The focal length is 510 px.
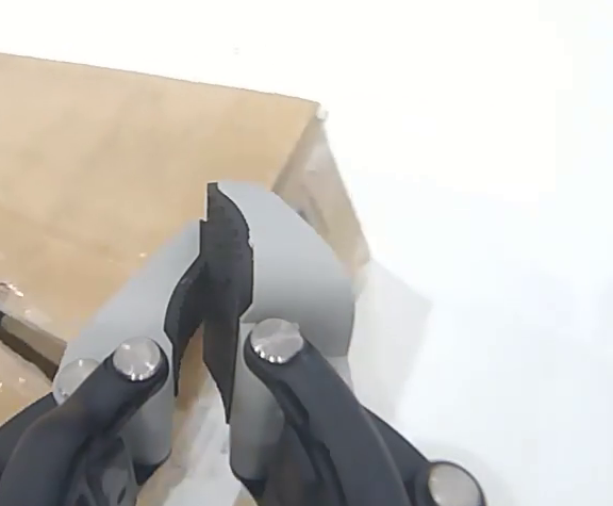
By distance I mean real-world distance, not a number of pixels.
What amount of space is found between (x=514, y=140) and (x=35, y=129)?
28.3 centimetres

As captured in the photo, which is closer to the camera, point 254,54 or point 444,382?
point 444,382

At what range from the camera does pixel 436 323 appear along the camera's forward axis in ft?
1.033

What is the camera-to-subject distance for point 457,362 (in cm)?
30.5

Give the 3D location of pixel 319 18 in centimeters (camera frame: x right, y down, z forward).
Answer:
(0.9, -19.1, 41.3)

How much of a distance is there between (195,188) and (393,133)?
0.684ft

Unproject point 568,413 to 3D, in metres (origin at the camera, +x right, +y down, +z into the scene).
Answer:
(0.131, 0.081, 0.284)

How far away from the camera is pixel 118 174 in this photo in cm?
19.9

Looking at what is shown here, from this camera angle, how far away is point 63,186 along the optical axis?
0.201 metres

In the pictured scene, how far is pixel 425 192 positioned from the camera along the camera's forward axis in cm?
34.3

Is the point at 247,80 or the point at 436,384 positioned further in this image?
the point at 247,80

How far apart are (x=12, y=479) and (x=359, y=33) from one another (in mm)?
399

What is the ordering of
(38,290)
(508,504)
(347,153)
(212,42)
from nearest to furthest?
1. (38,290)
2. (508,504)
3. (347,153)
4. (212,42)

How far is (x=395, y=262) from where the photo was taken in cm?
33.3

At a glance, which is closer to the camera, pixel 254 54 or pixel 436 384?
pixel 436 384

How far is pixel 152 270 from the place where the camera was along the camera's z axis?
10.2 cm

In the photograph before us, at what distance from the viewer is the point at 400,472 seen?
7.7 centimetres

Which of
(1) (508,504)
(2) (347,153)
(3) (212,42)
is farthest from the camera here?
(3) (212,42)

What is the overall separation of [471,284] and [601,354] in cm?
7.2

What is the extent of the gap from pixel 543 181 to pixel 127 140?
24.7 centimetres

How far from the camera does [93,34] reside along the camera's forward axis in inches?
19.05

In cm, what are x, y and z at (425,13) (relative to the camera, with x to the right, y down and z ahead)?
(8.6, -17.9, 38.8)

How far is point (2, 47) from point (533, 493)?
628 mm
